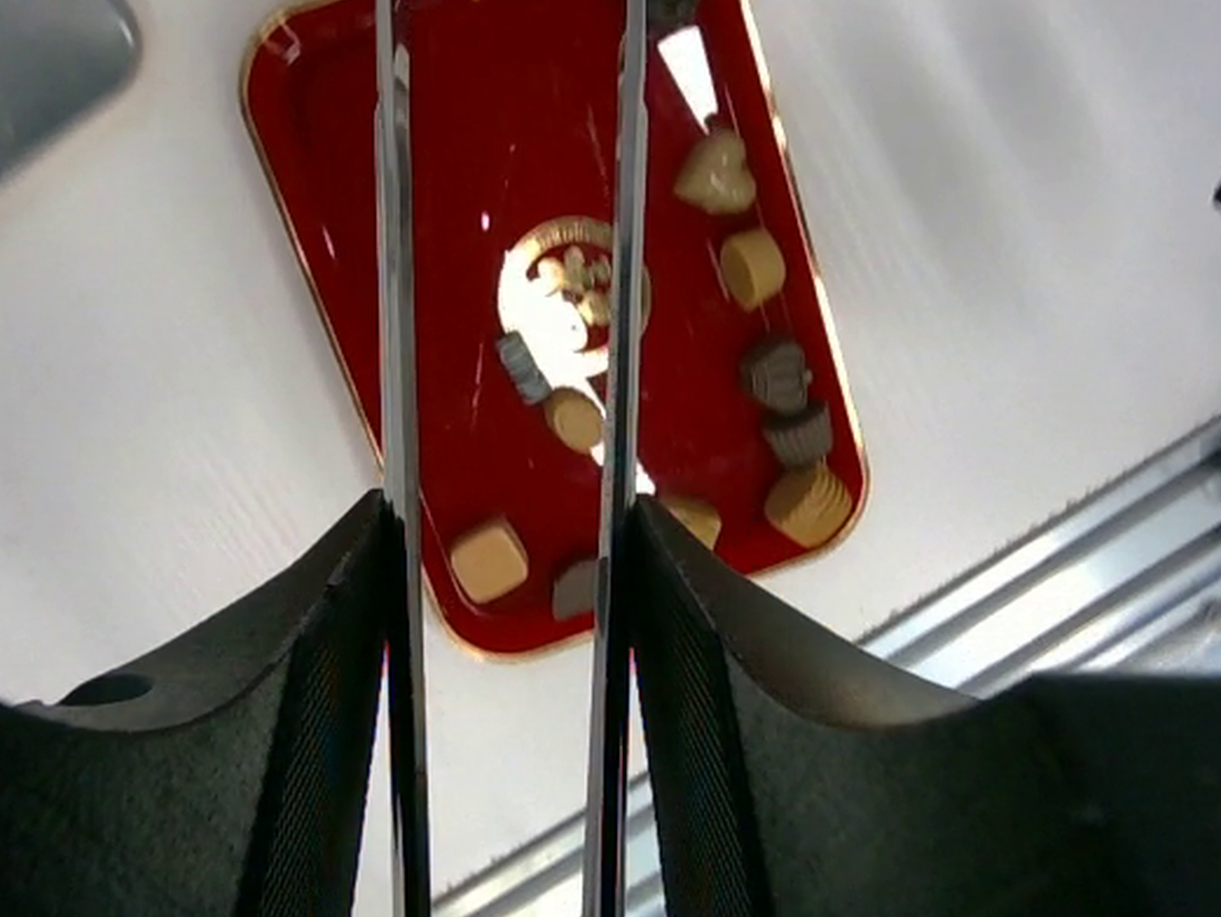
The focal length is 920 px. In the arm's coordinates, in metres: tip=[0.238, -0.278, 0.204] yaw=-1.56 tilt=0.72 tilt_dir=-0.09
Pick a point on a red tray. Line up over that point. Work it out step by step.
Red tray: at (518, 19)
Going straight down, the gripper lands at: (466, 373)
Offset right in the picture ≈ 0.019 m
Offset up in the picture ≈ 0.122 m
Picture right, in the arm's axes = (cos(yaw), sin(yaw)) = (cos(-1.56), sin(-1.56)) = (0.011, -1.000)
Picture up, in the arm's axes = (-sin(yaw), cos(yaw)) = (1.000, 0.011)
Move = offset right × picture right + offset up × picture up = 0.019 × (0.011, -1.000) + 0.122 × (1.000, 0.011) = (0.122, -0.018) m
Goal = tip + move = (0.238, -0.278) + (0.122, -0.018) = (0.360, -0.296) m
Distance to move = √(0.122² + (-0.018)²) = 0.123 m
Lined up to begin with (within 0.02 m)? 0.123 ≥ 0.02, so no
